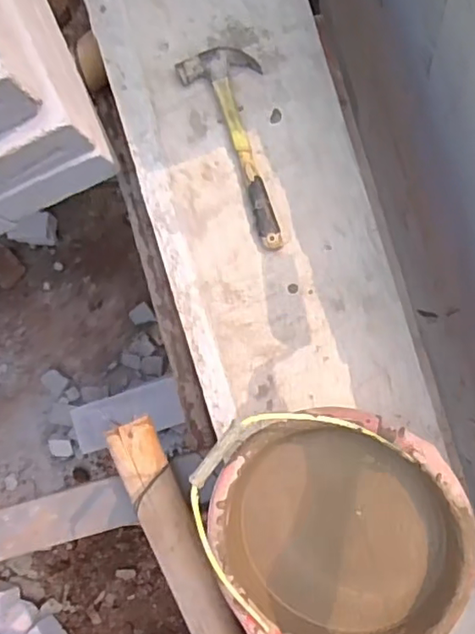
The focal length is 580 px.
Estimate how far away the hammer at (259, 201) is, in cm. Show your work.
Opposite edges: (187, 58), (281, 248)
Physical span parallel to the image plane ~ 29.1 cm
Span in the image = sqrt((281 - 187)**2 + (248 - 58)**2) = 212 px
Depth = focal length * physical span / span in the image = 580 * 29.1 / 212 = 79.6 cm
